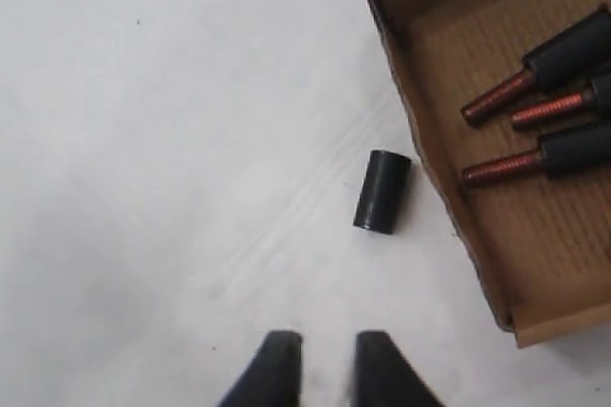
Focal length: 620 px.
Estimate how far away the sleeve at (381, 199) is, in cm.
26.5
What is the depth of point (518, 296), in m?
0.252
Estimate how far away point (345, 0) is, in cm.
29.3
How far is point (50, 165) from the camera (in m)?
0.328
